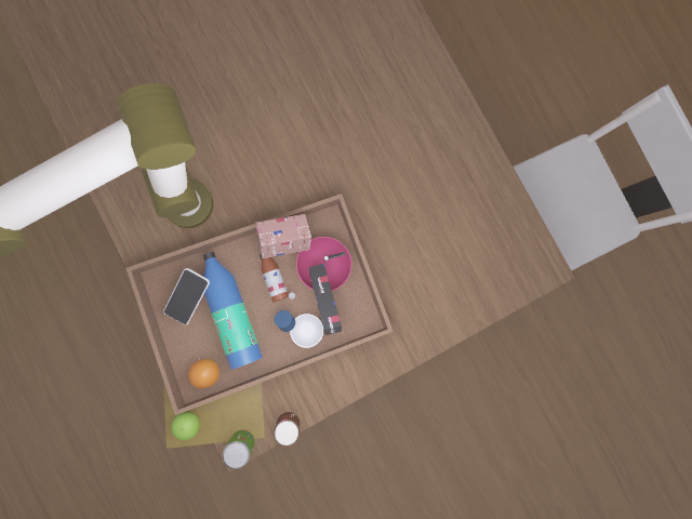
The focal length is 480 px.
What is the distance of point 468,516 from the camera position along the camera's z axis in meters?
2.065

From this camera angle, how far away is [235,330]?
122.6cm

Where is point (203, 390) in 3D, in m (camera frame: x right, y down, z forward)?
(-0.385, 0.356, 1.287)

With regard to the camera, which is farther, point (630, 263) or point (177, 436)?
point (630, 263)

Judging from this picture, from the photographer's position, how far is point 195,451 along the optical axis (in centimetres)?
200.3

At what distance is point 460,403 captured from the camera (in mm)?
2115

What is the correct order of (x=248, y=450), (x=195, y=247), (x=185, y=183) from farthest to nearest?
(x=195, y=247) > (x=248, y=450) > (x=185, y=183)

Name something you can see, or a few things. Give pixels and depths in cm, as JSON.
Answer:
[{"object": "cylinder", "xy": [284, 320], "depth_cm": 126.3}, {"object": "box", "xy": [283, 236], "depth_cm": 121.1}, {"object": "bottle", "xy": [229, 315], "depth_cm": 122.9}, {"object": "phone", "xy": [186, 296], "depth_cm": 124.5}]

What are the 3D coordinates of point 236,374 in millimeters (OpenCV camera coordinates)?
(-300, 315, 1299)

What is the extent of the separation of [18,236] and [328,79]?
91.3 cm

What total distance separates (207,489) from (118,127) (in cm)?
168.2

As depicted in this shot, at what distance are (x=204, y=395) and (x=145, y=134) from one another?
2.491 feet

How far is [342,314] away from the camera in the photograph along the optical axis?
1.340m

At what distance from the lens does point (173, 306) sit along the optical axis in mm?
1257

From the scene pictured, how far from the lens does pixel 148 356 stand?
6.660 feet

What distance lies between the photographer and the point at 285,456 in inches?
79.94

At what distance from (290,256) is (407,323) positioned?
38.3 cm

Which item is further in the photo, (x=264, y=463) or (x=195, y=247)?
(x=264, y=463)
